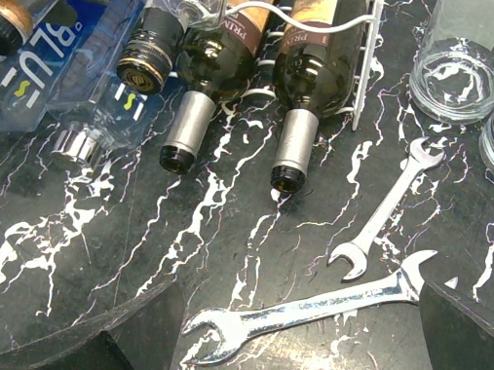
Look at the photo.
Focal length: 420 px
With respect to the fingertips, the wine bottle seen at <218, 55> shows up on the left side of the frame.
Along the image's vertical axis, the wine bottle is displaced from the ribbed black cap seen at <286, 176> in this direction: up.
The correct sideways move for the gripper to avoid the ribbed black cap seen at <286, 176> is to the right.
